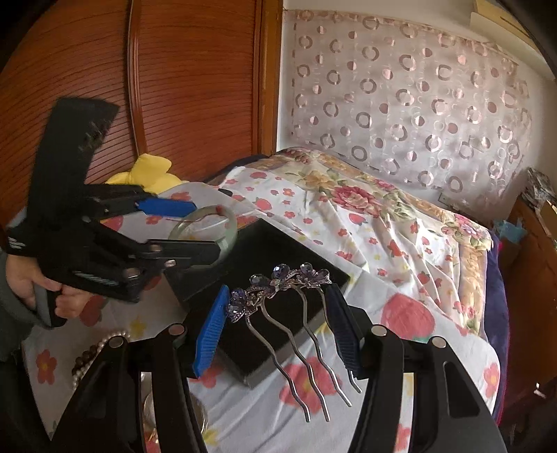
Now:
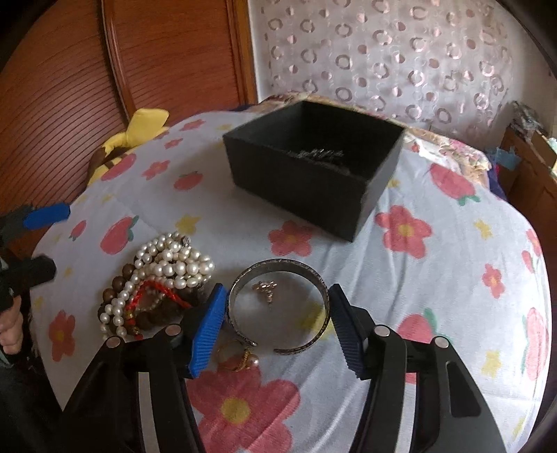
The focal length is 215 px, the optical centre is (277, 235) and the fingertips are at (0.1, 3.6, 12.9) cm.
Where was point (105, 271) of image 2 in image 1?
[80, 336]
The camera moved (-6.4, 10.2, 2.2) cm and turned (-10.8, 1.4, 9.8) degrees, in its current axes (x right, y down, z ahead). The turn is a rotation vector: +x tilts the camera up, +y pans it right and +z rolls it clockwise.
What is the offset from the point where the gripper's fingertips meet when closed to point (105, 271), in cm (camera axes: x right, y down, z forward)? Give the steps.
Match in image 1: (80, 336)
Lens distortion: too large to triangulate
Depth by eye ≈ 15.0 cm
Right of the camera ≈ -16.0 cm
Down from the camera ≈ 3.4 cm
From the fingertips = (right, down, depth) - fingertips = (-16.0, 3.4, 15.0) - (0.1, 3.6, 12.9) = (-16.1, -0.2, 2.1) cm
Would the fingertips close on that exact spot? no
